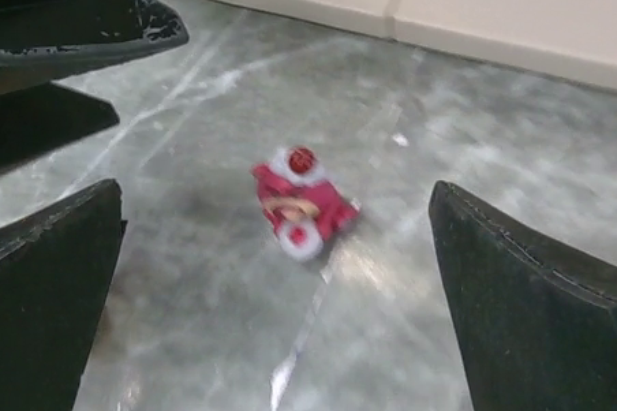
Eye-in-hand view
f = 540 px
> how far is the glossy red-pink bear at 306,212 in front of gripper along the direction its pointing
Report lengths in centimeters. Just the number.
5.2
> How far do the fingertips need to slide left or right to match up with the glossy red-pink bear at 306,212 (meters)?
0.011 to the right
